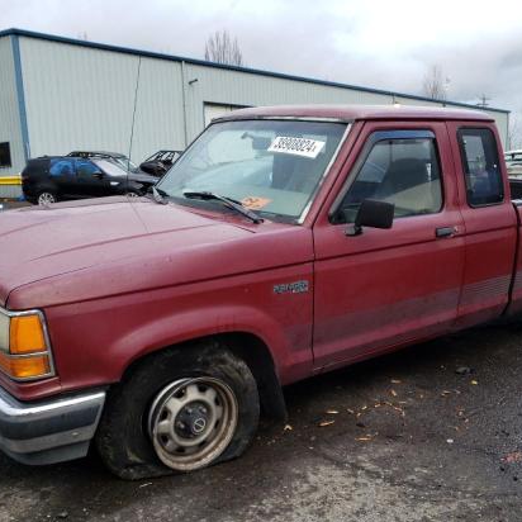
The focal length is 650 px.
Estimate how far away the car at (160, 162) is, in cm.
576.6
